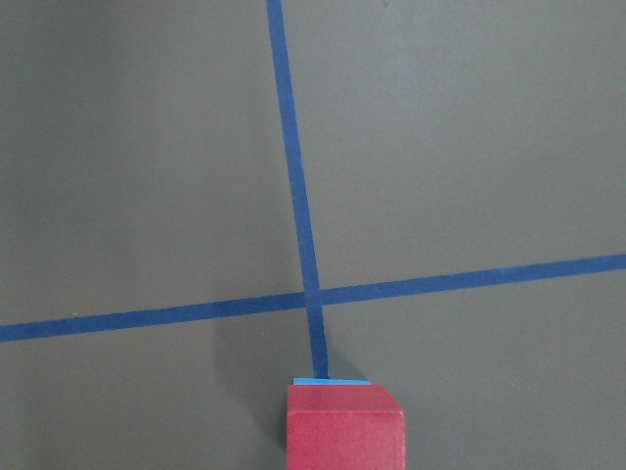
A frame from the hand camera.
Input: What's the distance to pixel (x=571, y=339) from the camera position?
Output: 29.1cm
Input: Length of the straight line joining pixel (x=562, y=364) and pixel (x=114, y=292)?
Output: 28.8cm
Input: Less than 41cm between the lens and pixel (x=163, y=179)?
Output: yes
Input: Pixel (x=562, y=364) — depth?
Output: 29.0cm
